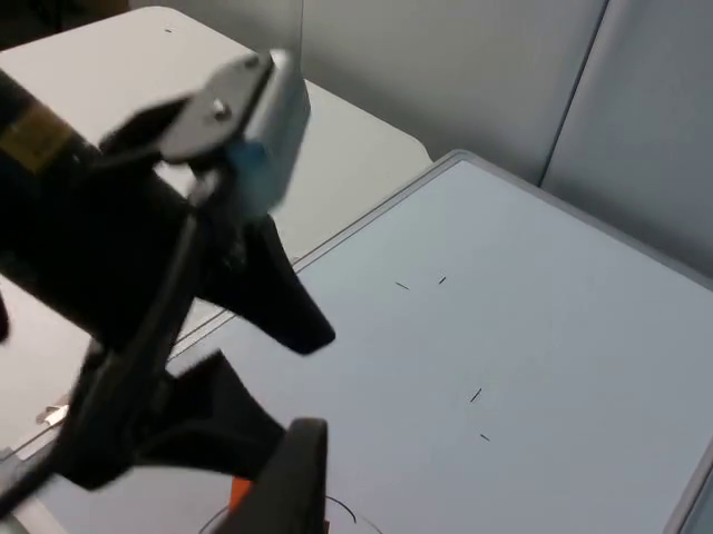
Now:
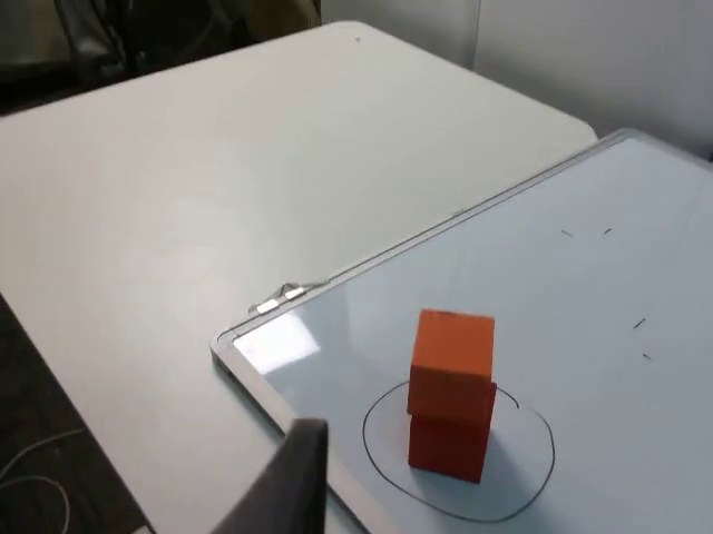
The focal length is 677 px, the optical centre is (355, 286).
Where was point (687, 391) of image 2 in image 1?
[524, 475]
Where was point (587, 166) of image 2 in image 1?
[420, 198]
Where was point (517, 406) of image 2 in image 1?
[354, 520]
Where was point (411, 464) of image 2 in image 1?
out of view
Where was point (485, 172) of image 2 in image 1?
[315, 208]
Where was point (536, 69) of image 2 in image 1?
[366, 76]
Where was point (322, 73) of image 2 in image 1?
[128, 78]
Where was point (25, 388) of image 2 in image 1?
out of view
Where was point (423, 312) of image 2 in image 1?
hidden
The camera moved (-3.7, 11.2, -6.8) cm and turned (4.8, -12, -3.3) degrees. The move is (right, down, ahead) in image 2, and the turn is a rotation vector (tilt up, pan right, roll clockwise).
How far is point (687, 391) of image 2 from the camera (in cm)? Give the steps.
Match in image 1: (524, 475)
Lens distortion: small
Corrected for the turn = (524, 475) rotated by (-4.8, 12, 3.3) degrees = (679, 571)
Parallax in y = 571 - 391 = 180 px
Pixels from centre = 571 - 286 = 285 px
Depth = (focal length · move down - pixels from centre · move ahead) / parallax = (677 · 11.2 - 285 · (-6.8)) / 180 = (7582.4 - (-1938)) / 180 = 9520.4 / 180 = 52.9 cm
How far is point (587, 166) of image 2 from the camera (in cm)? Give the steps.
Match in image 1: (420, 198)
Lens distortion: small
Corrected for the turn = (420, 198) rotated by (-4.8, 12, 3.3) degrees = (571, 261)
Parallax in y = 261 - 166 = 95 px
Pixels from centre = 261 - 286 = -25 px
Depth = (focal length · move down - pixels from centre · move ahead) / parallax = (677 · 11.2 - (-25) · (-6.8)) / 95 = (7582.4 - 170) / 95 = 7412.4 / 95 = 78.0 cm
